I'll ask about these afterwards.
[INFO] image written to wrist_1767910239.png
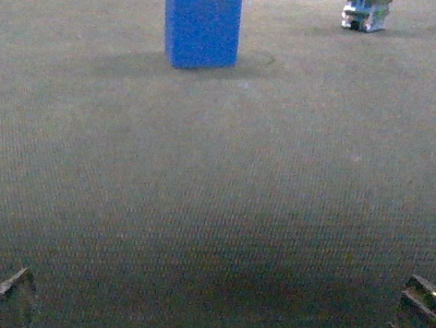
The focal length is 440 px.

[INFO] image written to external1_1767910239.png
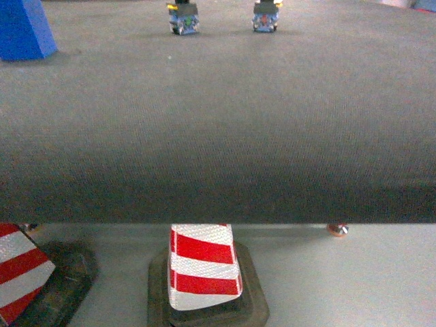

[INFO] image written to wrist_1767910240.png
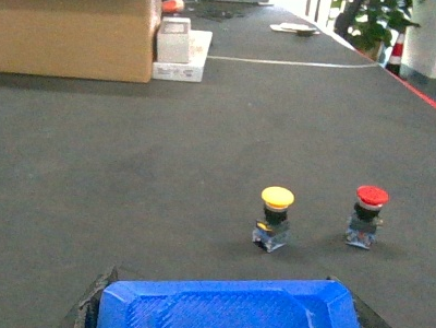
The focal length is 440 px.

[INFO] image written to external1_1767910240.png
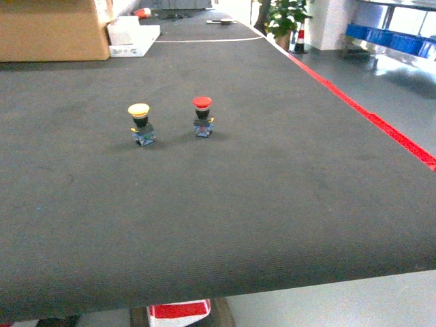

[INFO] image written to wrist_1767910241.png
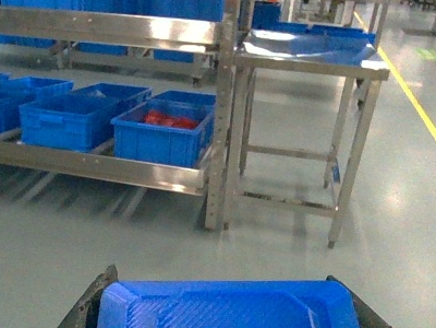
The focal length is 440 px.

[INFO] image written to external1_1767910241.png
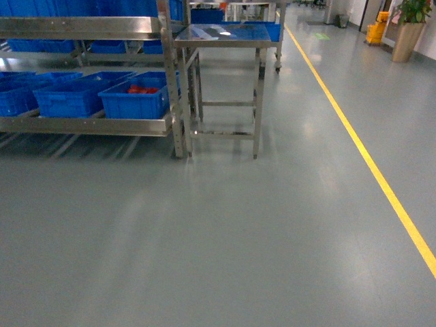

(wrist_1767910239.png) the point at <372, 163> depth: 20.8 cm
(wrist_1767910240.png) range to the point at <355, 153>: 91.1 cm
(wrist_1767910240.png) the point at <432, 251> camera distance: 61.7 cm
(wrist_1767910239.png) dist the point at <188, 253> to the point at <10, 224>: 7.0 cm
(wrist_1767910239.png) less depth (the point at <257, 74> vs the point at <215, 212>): the point at <215, 212>
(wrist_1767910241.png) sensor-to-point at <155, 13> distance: 198.7 cm
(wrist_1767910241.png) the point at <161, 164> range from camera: 175.7 cm
